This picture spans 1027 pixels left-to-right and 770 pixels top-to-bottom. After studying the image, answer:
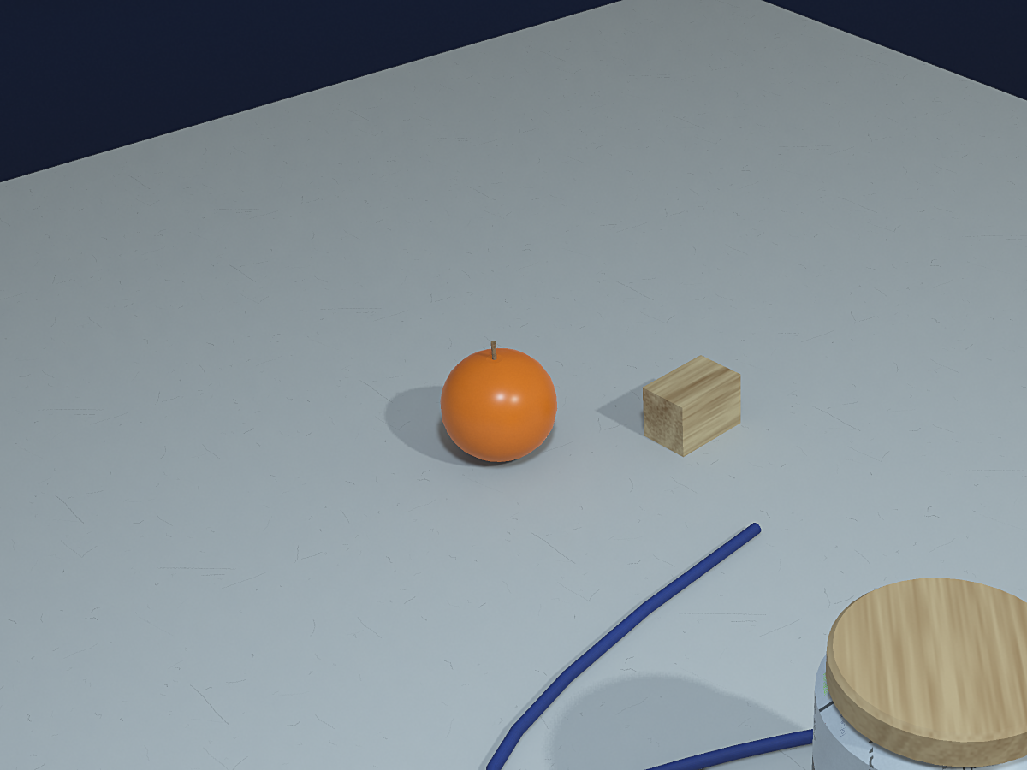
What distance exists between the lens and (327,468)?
0.887 metres

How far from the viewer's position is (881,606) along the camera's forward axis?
57.5 centimetres

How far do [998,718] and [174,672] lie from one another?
0.388m

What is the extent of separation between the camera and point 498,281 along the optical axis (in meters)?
1.052

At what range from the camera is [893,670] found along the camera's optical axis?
54.7 cm

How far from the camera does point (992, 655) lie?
550 millimetres

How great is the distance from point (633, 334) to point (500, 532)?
0.668 feet

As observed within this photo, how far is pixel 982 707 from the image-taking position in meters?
0.530

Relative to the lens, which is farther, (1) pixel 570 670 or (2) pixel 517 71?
(2) pixel 517 71

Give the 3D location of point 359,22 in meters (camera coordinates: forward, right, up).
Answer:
(3.391, -0.319, 0.748)

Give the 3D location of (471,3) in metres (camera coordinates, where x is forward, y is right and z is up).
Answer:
(3.440, -0.087, 0.798)

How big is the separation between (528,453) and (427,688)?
17.4 cm

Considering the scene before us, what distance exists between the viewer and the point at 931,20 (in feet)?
10.403

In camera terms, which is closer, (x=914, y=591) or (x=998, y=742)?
(x=998, y=742)

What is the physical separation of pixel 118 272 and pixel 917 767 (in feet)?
2.362

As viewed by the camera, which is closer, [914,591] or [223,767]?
[914,591]

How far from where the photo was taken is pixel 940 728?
1.717 ft
